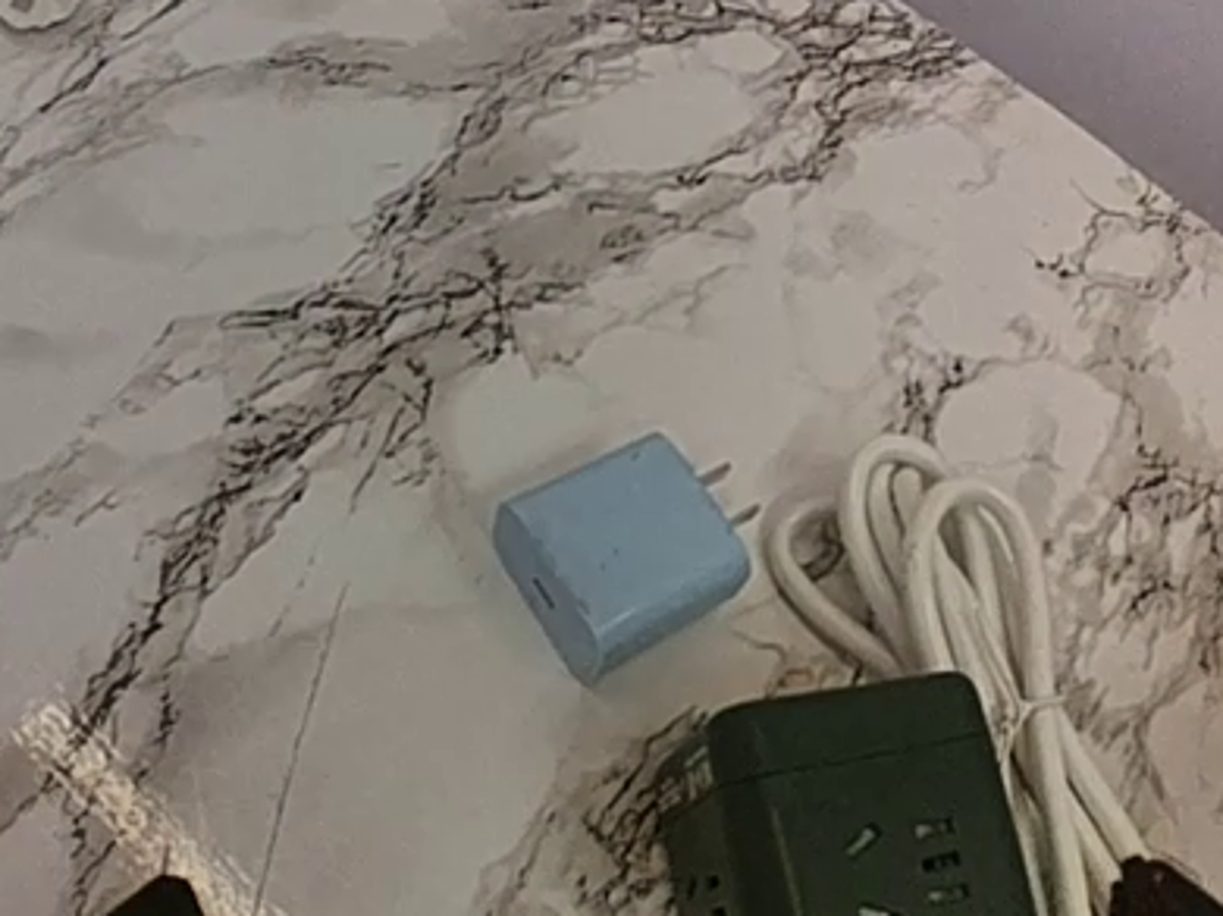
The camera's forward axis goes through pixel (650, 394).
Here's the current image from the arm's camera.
1. in camera coordinates (x forward, y left, z up), what is the position of the dark green cube adapter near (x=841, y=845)? use millimetres.
(171, -33, -78)
2. Write the position of the plug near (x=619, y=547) relative to the camera as x, y, z, in millimetres, using the axes x forward, y left, z up.
(226, 7, -33)
